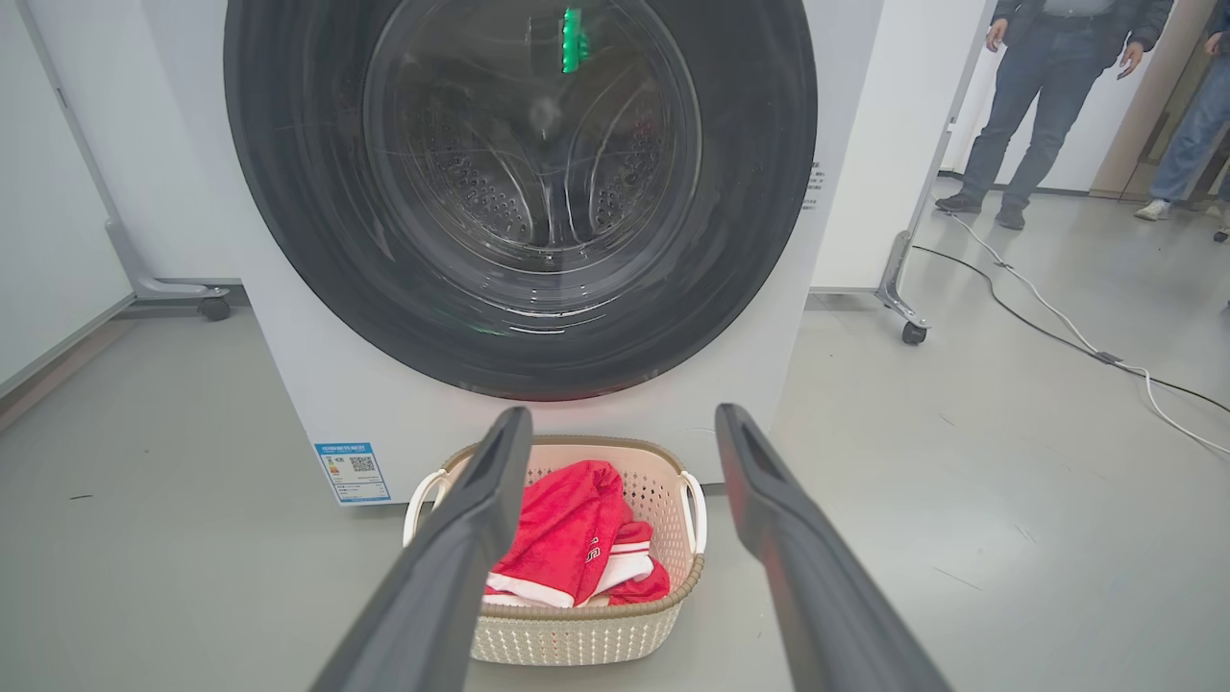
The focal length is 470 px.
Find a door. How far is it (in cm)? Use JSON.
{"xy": [518, 191], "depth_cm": 43.8}
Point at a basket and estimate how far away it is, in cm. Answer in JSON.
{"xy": [578, 635], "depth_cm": 39.7}
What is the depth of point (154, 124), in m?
0.782
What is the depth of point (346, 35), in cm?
32.8
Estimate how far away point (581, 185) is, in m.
0.434
